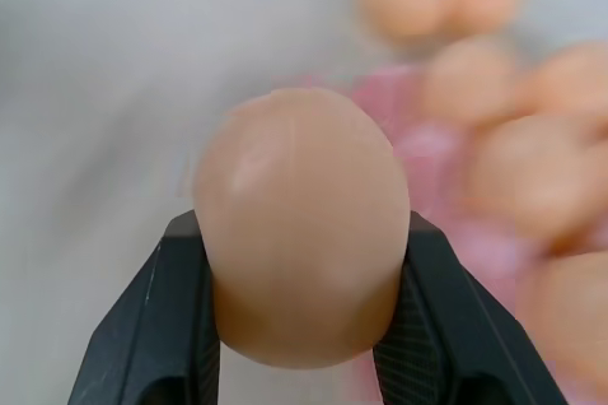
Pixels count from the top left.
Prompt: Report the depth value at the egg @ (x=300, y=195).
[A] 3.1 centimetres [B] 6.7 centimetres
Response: [B]

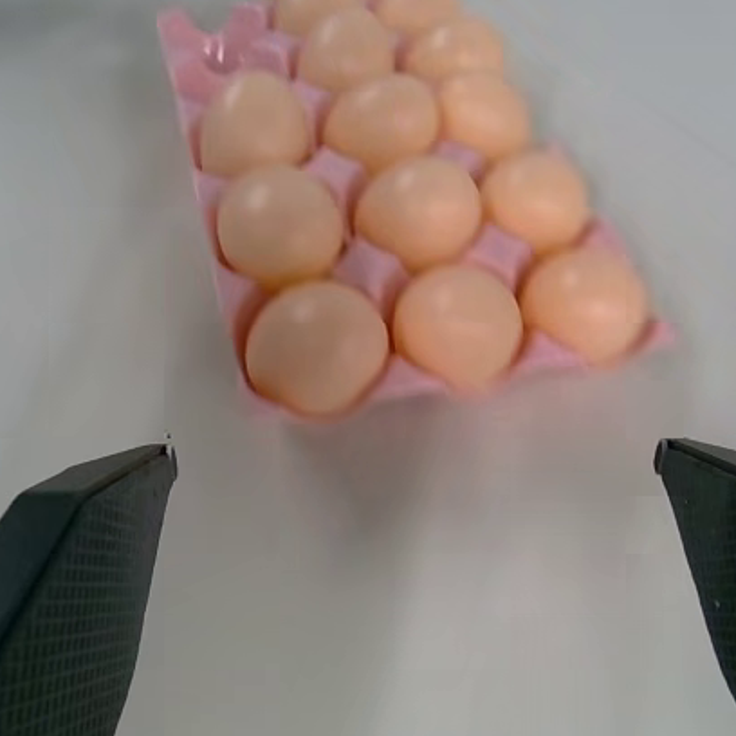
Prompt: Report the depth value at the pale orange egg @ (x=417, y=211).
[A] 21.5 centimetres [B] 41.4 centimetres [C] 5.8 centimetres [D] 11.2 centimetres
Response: [A]

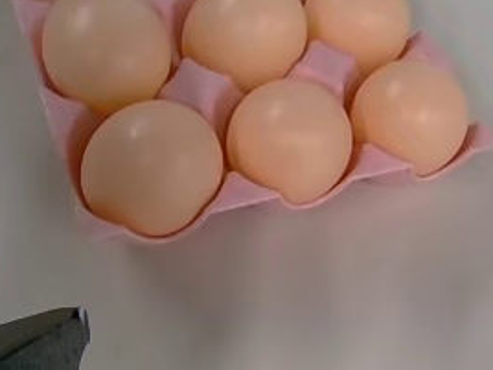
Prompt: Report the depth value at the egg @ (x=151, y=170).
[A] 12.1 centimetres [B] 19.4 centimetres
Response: [B]

